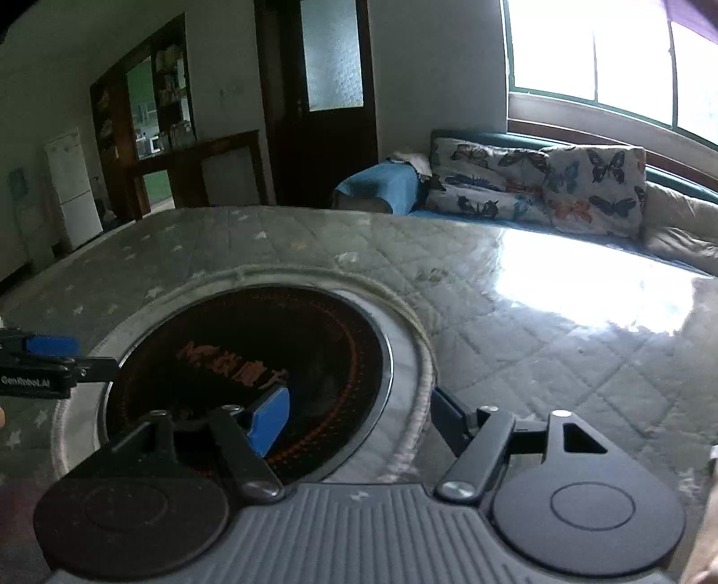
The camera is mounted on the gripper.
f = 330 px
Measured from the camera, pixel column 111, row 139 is 304.1 centimetres away.
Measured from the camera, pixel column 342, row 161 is 228.3 centimetres away.
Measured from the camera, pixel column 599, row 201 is 126.2 centimetres away.
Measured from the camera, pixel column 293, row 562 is 3.9 centimetres away.
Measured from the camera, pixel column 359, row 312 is 30.1 centimetres away.
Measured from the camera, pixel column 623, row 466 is 5.1 centimetres away.
